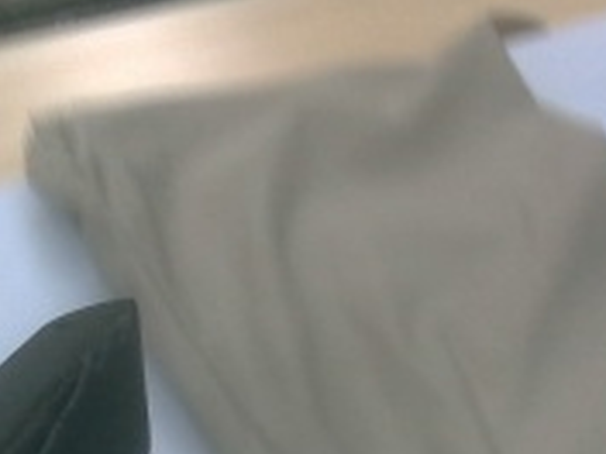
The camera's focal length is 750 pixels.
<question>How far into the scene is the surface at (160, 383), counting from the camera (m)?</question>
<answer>0.211</answer>
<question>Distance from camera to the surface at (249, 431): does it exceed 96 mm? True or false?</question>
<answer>true</answer>
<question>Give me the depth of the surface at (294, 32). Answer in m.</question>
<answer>0.366</answer>
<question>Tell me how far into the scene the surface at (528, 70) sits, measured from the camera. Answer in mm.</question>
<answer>330</answer>
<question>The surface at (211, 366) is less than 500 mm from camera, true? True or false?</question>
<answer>true</answer>
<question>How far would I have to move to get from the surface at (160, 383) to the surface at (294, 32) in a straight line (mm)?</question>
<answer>210</answer>
